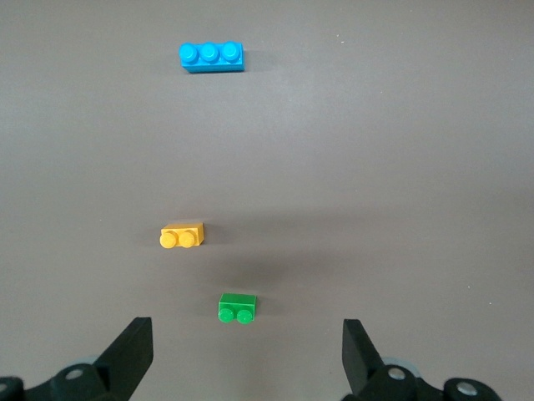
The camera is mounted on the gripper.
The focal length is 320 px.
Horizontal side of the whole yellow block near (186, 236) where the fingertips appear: right
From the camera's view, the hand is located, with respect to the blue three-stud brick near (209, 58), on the right.
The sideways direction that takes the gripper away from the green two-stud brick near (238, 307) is right.
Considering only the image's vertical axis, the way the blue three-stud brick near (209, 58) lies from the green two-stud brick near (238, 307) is up.
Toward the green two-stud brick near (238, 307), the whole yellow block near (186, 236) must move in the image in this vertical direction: down.
